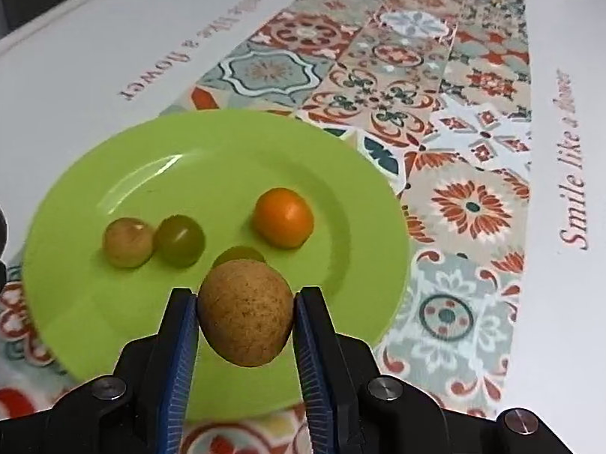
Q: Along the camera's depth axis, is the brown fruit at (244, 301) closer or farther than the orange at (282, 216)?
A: closer
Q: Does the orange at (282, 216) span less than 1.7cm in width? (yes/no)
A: No
